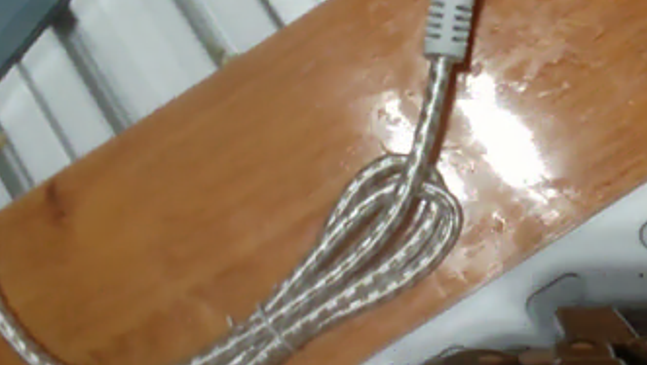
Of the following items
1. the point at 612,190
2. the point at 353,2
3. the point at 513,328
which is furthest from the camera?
the point at 353,2

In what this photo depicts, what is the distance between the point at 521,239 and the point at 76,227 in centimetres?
16.0

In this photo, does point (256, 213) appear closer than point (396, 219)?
No

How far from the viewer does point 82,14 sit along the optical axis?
0.343 meters

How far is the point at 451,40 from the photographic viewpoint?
0.284 meters

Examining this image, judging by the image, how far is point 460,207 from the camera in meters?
0.303

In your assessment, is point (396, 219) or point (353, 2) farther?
point (353, 2)

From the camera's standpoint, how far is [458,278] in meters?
0.306

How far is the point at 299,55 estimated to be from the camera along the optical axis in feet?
1.052

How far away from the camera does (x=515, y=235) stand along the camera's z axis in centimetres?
30.2

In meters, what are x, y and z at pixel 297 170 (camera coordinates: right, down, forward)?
(-0.009, -0.004, 0.319)

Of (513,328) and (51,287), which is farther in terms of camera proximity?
(51,287)

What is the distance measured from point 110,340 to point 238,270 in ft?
0.170

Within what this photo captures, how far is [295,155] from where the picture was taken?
0.319 metres

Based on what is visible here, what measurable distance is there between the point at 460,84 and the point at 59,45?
0.152m

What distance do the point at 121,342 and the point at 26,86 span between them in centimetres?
10.2

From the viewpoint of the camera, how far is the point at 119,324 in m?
0.329

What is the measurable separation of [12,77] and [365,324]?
0.530 feet

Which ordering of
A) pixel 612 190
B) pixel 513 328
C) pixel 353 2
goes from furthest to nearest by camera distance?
pixel 353 2 → pixel 612 190 → pixel 513 328

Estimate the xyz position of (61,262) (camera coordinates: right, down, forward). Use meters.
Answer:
(-0.093, 0.028, 0.335)

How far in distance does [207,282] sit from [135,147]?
56 millimetres

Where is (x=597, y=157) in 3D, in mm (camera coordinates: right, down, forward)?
(95, -8, 297)

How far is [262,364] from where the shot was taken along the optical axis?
29.9 centimetres
